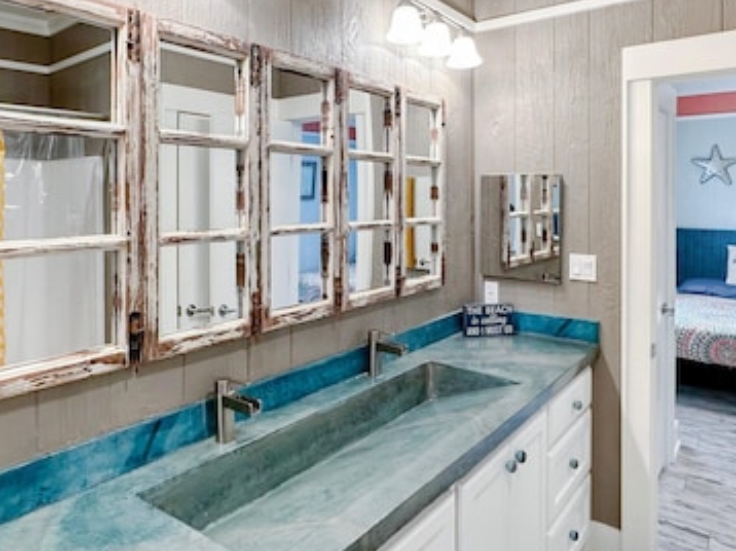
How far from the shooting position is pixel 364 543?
1152 millimetres

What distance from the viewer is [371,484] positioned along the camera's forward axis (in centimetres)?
138

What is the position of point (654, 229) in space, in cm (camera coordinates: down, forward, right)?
(-20, 237, 119)

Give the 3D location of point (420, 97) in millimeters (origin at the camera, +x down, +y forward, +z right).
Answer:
(-734, 2292, 215)

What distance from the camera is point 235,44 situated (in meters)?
1.51

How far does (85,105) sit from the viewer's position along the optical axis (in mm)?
1240

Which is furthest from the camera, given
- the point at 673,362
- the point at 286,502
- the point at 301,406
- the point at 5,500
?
the point at 673,362

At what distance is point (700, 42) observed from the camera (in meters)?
2.11

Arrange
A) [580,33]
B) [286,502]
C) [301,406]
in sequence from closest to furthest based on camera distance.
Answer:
[286,502], [301,406], [580,33]

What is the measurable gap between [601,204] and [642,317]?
0.49 metres

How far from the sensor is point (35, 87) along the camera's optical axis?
45.6 inches

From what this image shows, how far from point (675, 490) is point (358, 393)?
7.28 ft

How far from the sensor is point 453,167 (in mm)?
2568

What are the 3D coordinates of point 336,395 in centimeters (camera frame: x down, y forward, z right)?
(37, 185, -10)

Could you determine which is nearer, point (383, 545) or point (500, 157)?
point (383, 545)

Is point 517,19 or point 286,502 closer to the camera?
point 286,502

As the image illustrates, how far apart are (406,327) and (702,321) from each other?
3241 mm

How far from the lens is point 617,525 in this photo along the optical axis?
254 centimetres

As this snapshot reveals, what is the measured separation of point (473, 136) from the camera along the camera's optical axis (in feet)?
8.84

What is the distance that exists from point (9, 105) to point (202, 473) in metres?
0.91

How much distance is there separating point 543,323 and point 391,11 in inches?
59.1

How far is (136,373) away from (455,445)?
0.81 metres

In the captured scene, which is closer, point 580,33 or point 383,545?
point 383,545
